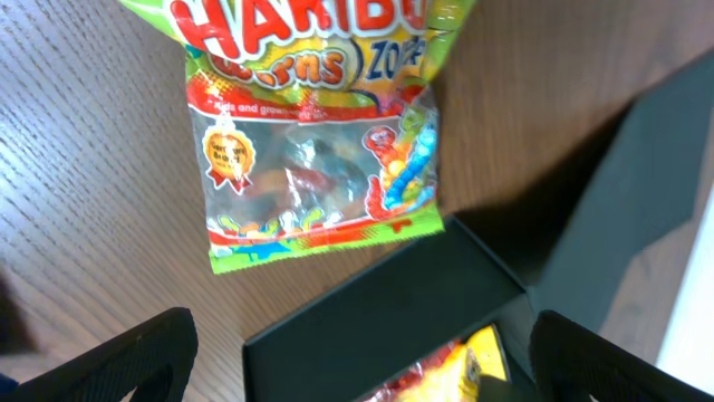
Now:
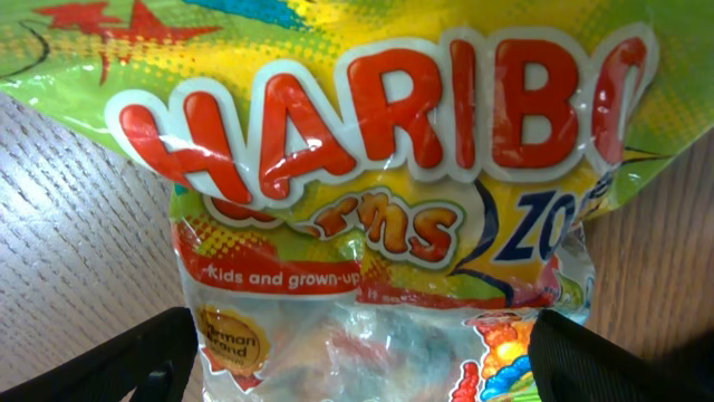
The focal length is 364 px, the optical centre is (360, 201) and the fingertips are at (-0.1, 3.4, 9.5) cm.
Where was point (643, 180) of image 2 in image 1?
[443, 44]
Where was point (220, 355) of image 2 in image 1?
[222, 167]
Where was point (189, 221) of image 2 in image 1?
[203, 72]
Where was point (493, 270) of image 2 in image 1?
[365, 86]
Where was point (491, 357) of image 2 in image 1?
[386, 173]
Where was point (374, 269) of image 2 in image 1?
[306, 96]
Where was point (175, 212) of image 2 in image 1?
[193, 70]
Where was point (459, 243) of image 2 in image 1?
[346, 73]
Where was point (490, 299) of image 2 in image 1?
[368, 107]
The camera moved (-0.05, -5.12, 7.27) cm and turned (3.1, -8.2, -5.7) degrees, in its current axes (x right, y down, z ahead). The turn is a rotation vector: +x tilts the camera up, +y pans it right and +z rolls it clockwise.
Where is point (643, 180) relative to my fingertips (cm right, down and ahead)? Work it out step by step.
In image 1: (443, 44)
Lens distortion: small
With the camera's turn undone = (443, 44) rotated by (-3.1, 8.2, 5.7) degrees = (512, 72)
Shift in x = 512 − 643 = -131 px
Pixels from centre = 512 − 360 = 152 px
Depth = (focal length × move right − pixels from centre × move ahead) ÷ shift = (364 × (-0.05) − 152 × 7.27) ÷ (-131) = (-18.2 − 1105.04) ÷ (-131) = -1123.24 ÷ (-131) = 8.6 cm
Right of the camera = (x − centre x) × depth ÷ focal length = (643 − 360) × 8.6 ÷ 364 = 6.7 cm
Down from the camera = (y − centre y) × depth ÷ focal length = (180 − 201) × 8.6 ÷ 364 = -0.5 cm
From the fingertips = (right, down, depth) − fingertips = (6.7, -0.5, 8.6) − (-0.1, 3.4, 9.5) = (6.8, -3.9, -0.9) cm
Would closing now pinch that exact spot? no
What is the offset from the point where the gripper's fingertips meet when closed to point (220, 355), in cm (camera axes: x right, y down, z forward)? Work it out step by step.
In image 1: (222, 167)
Lens distortion: small
With the camera's turn undone = (222, 167) rotated by (-3.1, 8.2, 5.7) degrees = (282, 177)
Shift in y = 177 − 355 = -178 px
Pixels from centre = 177 − 201 = -24 px
Depth = (focal length × move down − pixels from centre × move ahead) ÷ shift = (364 × (-5.12) − (-24) × 7.27) ÷ (-178) = (-1863.68 − (-174.48)) ÷ (-178) = -1689.2 ÷ (-178) = 9.5 cm
Right of the camera = (x − centre x) × depth ÷ focal length = (220 − 360) × 9.5 ÷ 364 = -3.7 cm
Down from the camera = (y − centre y) × depth ÷ focal length = (355 − 201) × 9.5 ÷ 364 = 4.0 cm
From the fingertips = (right, down, depth) − fingertips = (-3.7, 4.0, 9.5) − (-0.1, 3.4, 9.5) = (-3.6, 0.6, 0.0) cm
Would closing now pinch that exact spot? maybe
